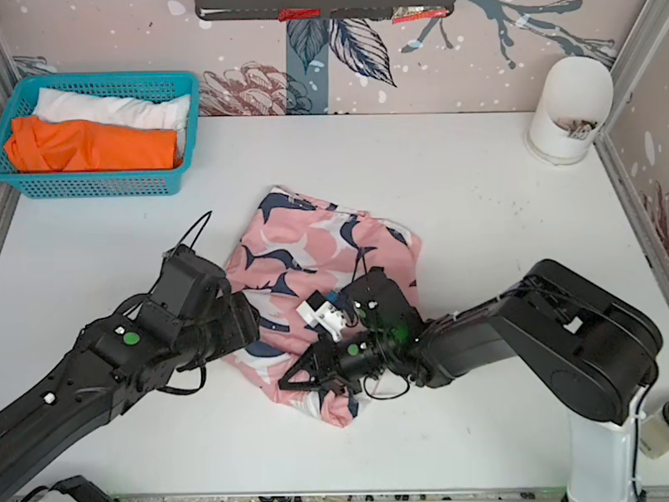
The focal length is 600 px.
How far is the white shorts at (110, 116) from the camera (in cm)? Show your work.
Endpoints: (32, 111), (188, 120)
True span ≈ 30.2 cm
Span in pixels = √((188 - 32)² + (120 - 111)²) = 156 px
Distance = focal length × true span / span in pixels = 600 × 30.2 / 156 = 116.2 cm
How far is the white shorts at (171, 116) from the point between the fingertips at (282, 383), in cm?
53.2
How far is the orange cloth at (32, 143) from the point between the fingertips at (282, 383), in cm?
61.0
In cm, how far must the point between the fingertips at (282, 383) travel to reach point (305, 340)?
7.6
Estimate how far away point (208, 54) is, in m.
1.182
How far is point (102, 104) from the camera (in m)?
1.163
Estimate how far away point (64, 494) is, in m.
0.651
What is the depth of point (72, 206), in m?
1.096
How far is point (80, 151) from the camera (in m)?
1.082
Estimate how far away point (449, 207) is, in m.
1.090
